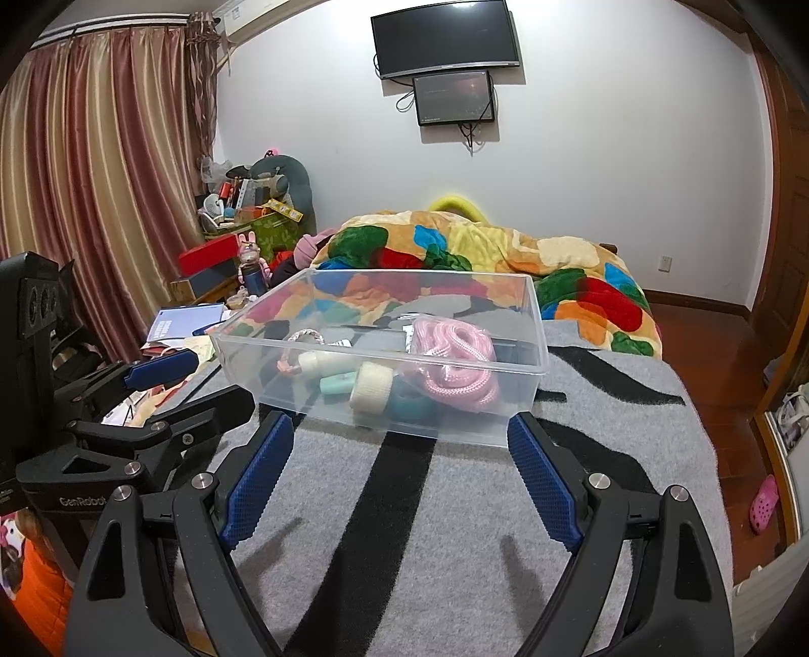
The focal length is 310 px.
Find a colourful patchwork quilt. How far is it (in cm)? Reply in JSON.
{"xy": [481, 263], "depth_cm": 81.4}
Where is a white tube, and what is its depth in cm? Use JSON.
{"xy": [324, 362], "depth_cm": 20.4}
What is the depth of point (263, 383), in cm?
24.3
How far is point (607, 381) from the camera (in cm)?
23.7
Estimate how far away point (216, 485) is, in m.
0.07
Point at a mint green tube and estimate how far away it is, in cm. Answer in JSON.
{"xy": [336, 383], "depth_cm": 21.3}
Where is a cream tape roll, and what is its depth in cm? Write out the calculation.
Location: (372, 387)
Endpoints: (354, 384), (389, 396)
Size in the image = sqrt((389 - 354)^2 + (396 - 384)^2) = 37 px
True size: about 2.5 cm
Distance = focal length * true size / size in the image = 310 * 2.5 / 37 = 20.9 cm
